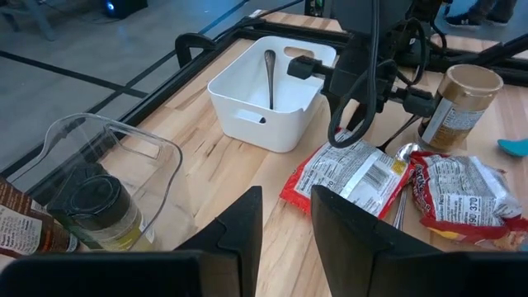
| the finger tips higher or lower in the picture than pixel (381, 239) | higher |
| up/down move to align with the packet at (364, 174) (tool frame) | 7 centimetres down |
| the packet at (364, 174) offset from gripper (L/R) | 10 centimetres right |
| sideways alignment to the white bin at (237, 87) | 6 centimetres left |
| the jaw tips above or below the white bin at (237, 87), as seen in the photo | below |
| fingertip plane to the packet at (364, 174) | 18 centimetres |
